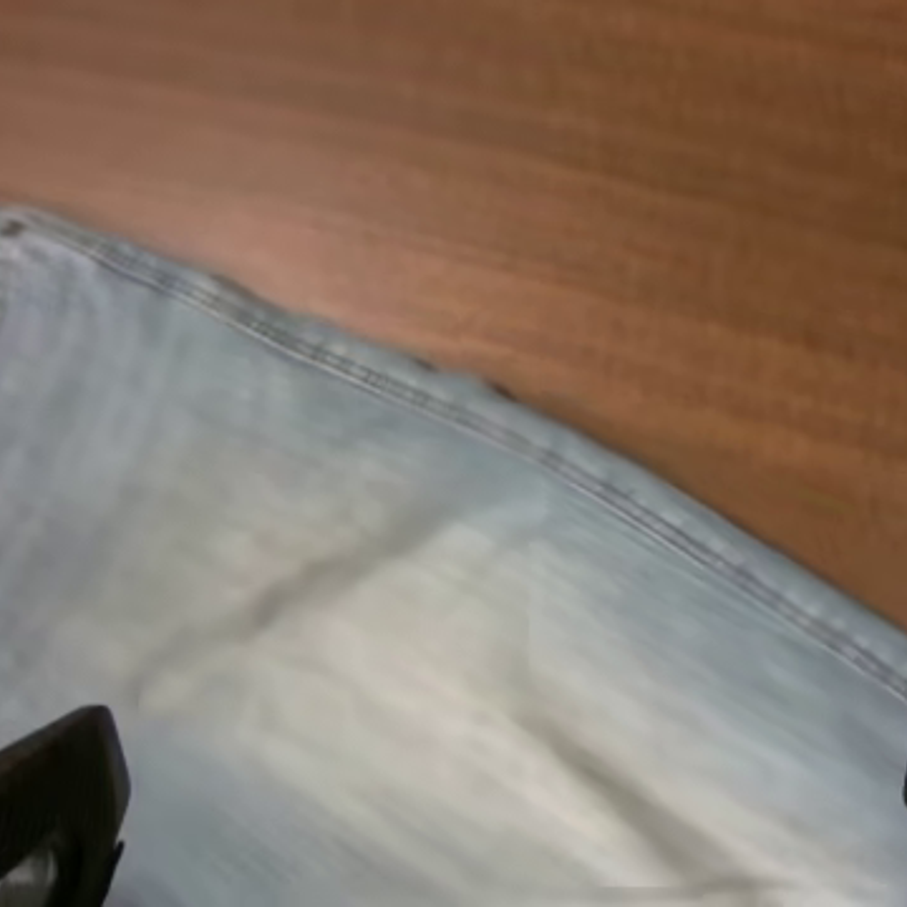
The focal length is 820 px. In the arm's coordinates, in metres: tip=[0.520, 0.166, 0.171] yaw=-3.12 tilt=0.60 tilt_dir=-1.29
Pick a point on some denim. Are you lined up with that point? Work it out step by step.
Denim: pixel (477, 684)
Where the gripper would land if lowered vertically: (629, 636)
Gap right in the image ~ -0.052 m
Gap up in the image ~ -0.017 m
Image right, in the arm's axes = (cos(yaw), sin(yaw)) = (cos(-3.12), sin(-3.12)) = (-1.000, -0.022)
Image up, in the arm's axes = (-sin(yaw), cos(yaw)) = (0.022, -1.000)
Move = gap right * image right + gap up * image up = -0.052 * (-1.000, -0.022) + (-0.017) * (0.022, -1.000) = (0.052, 0.018) m
New position = tip + move = (0.520, 0.166) + (0.052, 0.018) = (0.572, 0.184) m
Distance to move = sqrt(0.052**2 + 0.018**2) = 0.055 m
Lined up (within 0.02 m)? 0.055 >= 0.02, so no
